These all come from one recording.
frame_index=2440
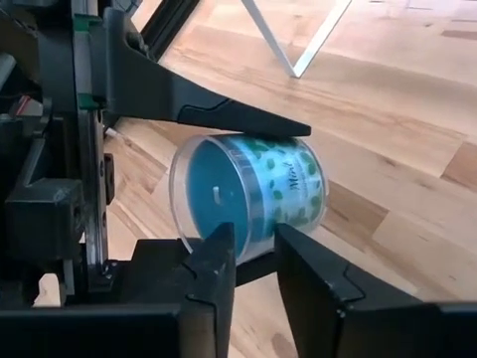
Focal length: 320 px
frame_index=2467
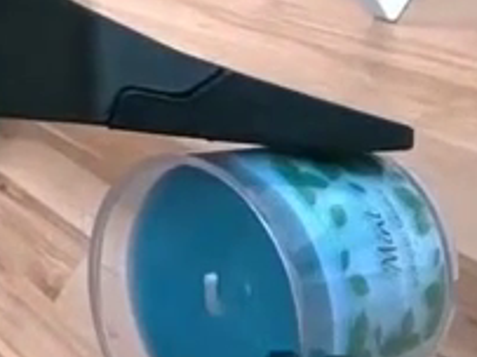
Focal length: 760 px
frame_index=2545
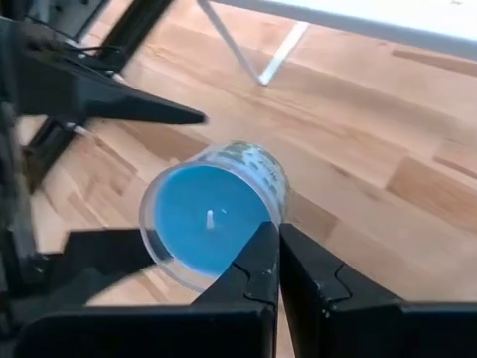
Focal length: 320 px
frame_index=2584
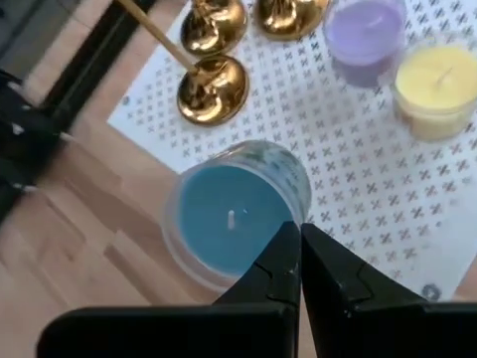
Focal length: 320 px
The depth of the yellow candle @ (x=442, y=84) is 16.8 centimeters.
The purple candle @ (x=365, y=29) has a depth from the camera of 20.2 centimeters.
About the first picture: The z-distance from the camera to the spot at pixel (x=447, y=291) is 24.6 centimeters.
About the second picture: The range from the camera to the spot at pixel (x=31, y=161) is 52.1 centimeters.
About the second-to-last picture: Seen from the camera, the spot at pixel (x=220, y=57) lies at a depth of 45.9 centimeters.
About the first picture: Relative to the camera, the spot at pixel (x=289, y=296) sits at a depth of 9.0 centimeters.
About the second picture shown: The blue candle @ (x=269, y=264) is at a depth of 11.1 centimeters.
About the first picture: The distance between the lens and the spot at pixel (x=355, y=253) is 28.8 centimeters.
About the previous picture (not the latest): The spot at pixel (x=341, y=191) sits 31.1 centimeters from the camera.
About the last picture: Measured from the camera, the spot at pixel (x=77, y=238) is 51.9 centimeters away.
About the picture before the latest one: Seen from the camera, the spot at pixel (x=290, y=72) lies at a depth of 39.1 centimeters.
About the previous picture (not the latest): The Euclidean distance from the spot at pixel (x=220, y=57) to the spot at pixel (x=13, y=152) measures 37.3 centimeters.
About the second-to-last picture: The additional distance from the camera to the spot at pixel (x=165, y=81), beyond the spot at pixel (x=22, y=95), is 37.1 centimeters.
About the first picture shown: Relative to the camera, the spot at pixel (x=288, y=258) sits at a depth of 8.9 centimeters.
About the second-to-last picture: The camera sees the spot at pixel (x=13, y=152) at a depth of 13.0 centimeters.
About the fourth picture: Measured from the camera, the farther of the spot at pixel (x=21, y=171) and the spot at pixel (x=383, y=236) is the spot at pixel (x=21, y=171).
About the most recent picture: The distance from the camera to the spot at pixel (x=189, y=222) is 11.6 centimeters.
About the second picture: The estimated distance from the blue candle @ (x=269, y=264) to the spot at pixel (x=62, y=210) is 38.6 centimeters.
